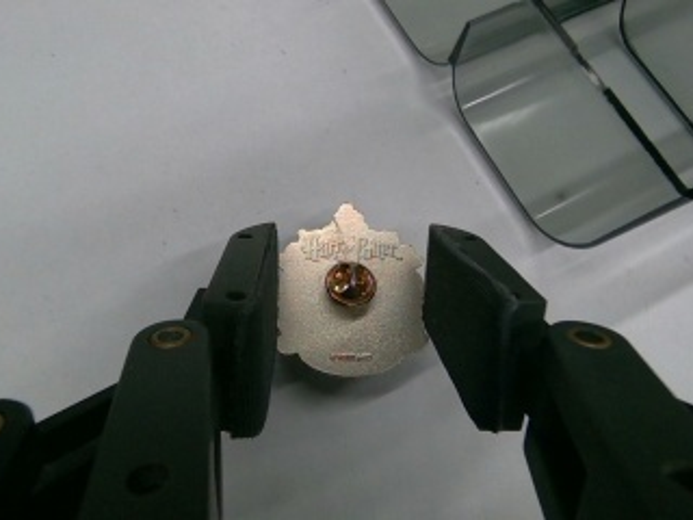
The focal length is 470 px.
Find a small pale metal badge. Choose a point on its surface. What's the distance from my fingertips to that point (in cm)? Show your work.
Where the fingertips would meet: at (360, 291), depth ~ 11.4 cm
Small pale metal badge: at (349, 280), depth ~ 9.7 cm
Ahead = object depth - fingertip depth = 9.7 - 11.4 = -1.7 cm
Right of the fingertips ~ -0.4 cm
Down from the fingertips ~ -0.3 cm
Straight-line distance = sqrt(ahead**2 + right**2 + down**2) = sqrt((-1.7)**2 + (-0.4)**2 + (-0.3)**2) = 1.8 cm
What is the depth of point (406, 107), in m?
0.14
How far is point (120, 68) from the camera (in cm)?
13.7
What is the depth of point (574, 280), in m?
0.12
